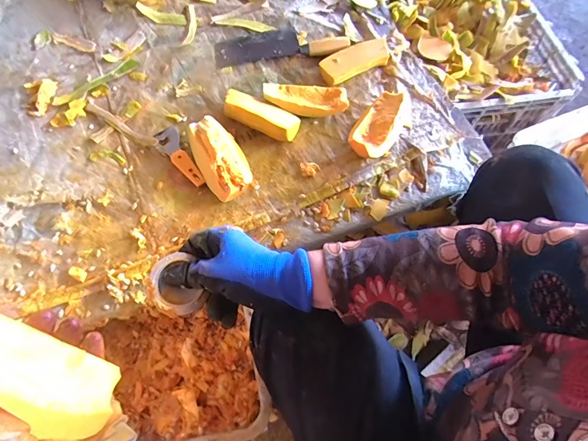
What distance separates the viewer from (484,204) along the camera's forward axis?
46.3 cm

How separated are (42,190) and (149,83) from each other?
0.280m

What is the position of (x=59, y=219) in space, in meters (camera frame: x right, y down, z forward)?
(-0.376, -0.002, 0.560)

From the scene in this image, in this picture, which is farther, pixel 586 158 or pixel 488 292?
pixel 586 158

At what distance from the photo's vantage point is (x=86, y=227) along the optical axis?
21.90 inches

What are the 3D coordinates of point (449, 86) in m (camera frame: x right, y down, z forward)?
(0.317, -0.275, 0.734)

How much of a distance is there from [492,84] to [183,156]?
25.98 inches

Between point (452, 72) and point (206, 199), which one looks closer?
point (206, 199)

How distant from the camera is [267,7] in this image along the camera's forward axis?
0.784m

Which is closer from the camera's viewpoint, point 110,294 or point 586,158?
point 110,294

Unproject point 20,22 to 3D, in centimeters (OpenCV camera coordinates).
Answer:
(-59.0, -42.7, 75.2)

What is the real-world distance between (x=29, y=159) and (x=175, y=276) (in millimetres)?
454

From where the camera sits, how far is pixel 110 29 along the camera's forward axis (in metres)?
0.762

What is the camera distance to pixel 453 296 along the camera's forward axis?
30.9 centimetres

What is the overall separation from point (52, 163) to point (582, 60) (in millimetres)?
1515

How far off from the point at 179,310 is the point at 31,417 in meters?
0.140

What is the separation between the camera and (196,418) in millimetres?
499

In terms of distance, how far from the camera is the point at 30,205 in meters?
0.568

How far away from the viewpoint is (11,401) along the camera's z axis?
24.3 centimetres

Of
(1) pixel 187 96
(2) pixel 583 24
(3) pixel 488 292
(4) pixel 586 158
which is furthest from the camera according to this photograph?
(2) pixel 583 24

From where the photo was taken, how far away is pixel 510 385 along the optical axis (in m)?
0.254

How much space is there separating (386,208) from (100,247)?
0.457 meters

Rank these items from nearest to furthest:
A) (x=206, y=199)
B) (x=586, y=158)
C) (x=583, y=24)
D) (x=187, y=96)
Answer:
1. (x=206, y=199)
2. (x=187, y=96)
3. (x=586, y=158)
4. (x=583, y=24)
